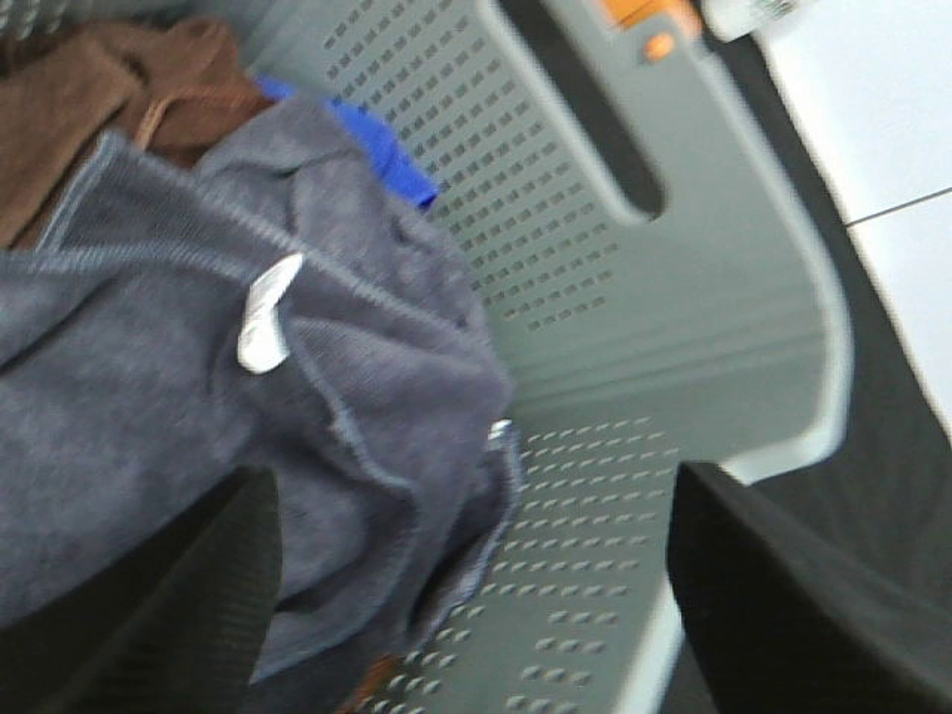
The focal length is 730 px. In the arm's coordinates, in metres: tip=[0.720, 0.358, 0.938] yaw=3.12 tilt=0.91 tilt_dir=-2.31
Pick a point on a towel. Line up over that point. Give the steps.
Towel: at (165, 446)
Spot straight below the gripper: (169, 523)
Gap right in the image: about -0.003 m
Gap up in the image: about 0.023 m
Image right, in the arm's axes = (cos(yaw), sin(yaw)) = (cos(3.12), sin(3.12)) = (-1.000, 0.022)
Image up, in the arm's axes = (-sin(yaw), cos(yaw)) = (-0.022, -1.000)
Move = gap right * image right + gap up * image up = -0.003 * (-1.000, 0.022) + 0.023 * (-0.022, -1.000) = (0.002, -0.023) m
New position = tip + move = (0.720, 0.358) + (0.002, -0.023) = (0.722, 0.335) m
Distance to move = sqrt(0.002^2 + (-0.023)^2) = 0.023 m
Already lined up (within 0.02 m)? 0.023 >= 0.02, so no
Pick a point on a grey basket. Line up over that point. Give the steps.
Grey basket: at (625, 298)
Spot straight below the gripper: (169, 523)
Gap right in the image: about 0.176 m
Gap up in the image: about 0.100 m
Image right, in the arm's axes = (cos(yaw), sin(yaw)) = (cos(3.12), sin(3.12)) = (-1.000, 0.022)
Image up, in the arm's axes = (-sin(yaw), cos(yaw)) = (-0.022, -1.000)
Move = gap right * image right + gap up * image up = 0.176 * (-1.000, 0.022) + 0.100 * (-0.022, -1.000) = (-0.178, -0.096) m
New position = tip + move = (0.720, 0.358) + (-0.178, -0.096) = (0.542, 0.262) m
Distance to move = sqrt((-0.178)^2 + (-0.096)^2) = 0.202 m
Already lined up (within 0.02 m)? 0.202 >= 0.02, so no
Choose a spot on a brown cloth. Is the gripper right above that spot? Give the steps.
Brown cloth: at (103, 97)
Spot straight below the gripper: (169, 523)
Gap right in the image: about -0.035 m
Gap up in the image: about 0.130 m
Image right, in the arm's axes = (cos(yaw), sin(yaw)) = (cos(3.12), sin(3.12)) = (-1.000, 0.022)
Image up, in the arm's axes = (-sin(yaw), cos(yaw)) = (-0.022, -1.000)
Move = gap right * image right + gap up * image up = -0.035 * (-1.000, 0.022) + 0.130 * (-0.022, -1.000) = (0.032, -0.131) m
New position = tip + move = (0.720, 0.358) + (0.032, -0.131) = (0.752, 0.227) m
Distance to move = sqrt(0.032^2 + (-0.131)^2) = 0.135 m
Lined up (within 0.02 m)? 0.135 >= 0.02, so no
